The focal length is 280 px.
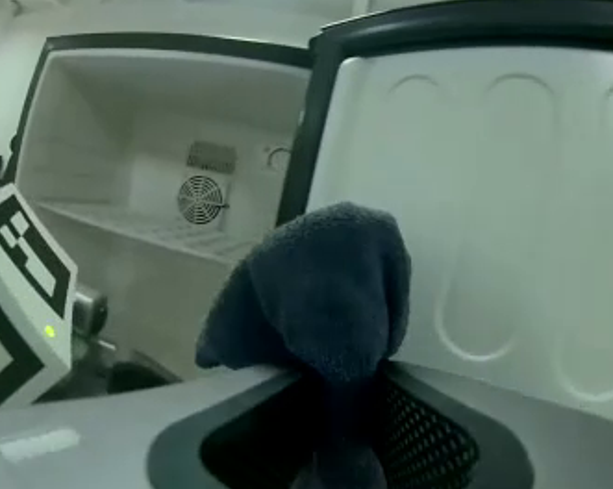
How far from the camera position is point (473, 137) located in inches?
4.79

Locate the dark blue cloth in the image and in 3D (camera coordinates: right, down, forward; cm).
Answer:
(325,295), at (0.6, 1.7, 9.2)

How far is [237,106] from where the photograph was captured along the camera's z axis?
355 millimetres

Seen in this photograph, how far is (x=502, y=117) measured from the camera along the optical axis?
0.111 metres

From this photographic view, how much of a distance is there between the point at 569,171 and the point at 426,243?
0.260ft

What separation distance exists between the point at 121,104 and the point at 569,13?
571 millimetres

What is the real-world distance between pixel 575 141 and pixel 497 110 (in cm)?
4.2

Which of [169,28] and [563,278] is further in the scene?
[169,28]

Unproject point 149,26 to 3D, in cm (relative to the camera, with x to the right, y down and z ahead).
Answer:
(-166.5, -212.7, 221.0)

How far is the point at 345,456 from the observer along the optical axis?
96 mm

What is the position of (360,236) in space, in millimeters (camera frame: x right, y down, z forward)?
(18, -3, 92)

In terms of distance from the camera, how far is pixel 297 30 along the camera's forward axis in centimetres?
209.9

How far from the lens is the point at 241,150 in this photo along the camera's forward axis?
0.454 metres

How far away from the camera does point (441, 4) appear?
118 mm

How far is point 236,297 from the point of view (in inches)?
4.32

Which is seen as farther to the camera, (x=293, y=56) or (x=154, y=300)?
(x=154, y=300)

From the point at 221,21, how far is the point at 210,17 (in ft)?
0.452

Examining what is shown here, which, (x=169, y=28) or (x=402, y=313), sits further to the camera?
(x=169, y=28)
